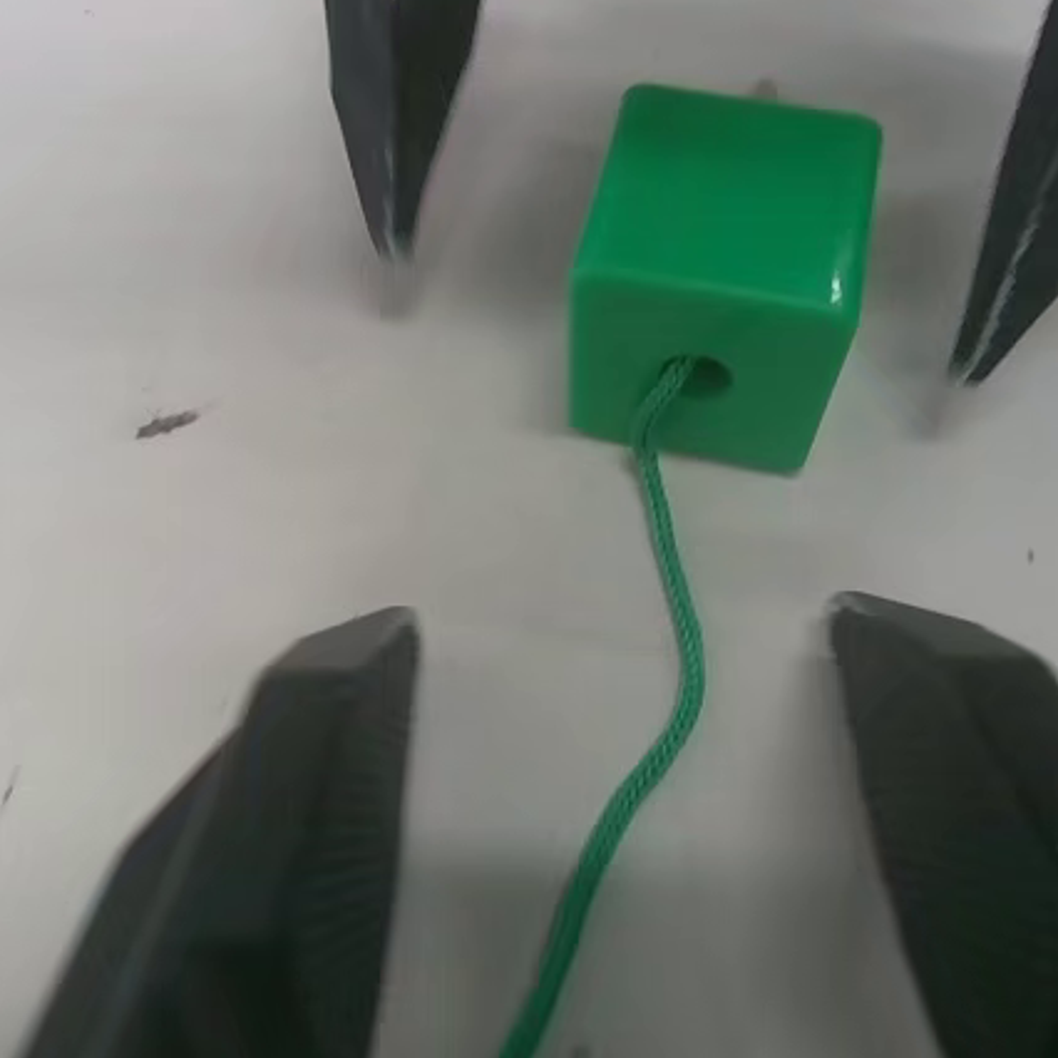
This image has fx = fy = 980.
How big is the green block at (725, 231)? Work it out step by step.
Actual span: about 4.2 cm
Opposite edges: (690, 452), (746, 99)
Apparent span = sqrt((746 - 690)^2 + (452 - 99)^2) = 357 px
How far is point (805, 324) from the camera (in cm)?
10.2
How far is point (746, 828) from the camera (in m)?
0.103
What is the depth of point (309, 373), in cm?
13.4
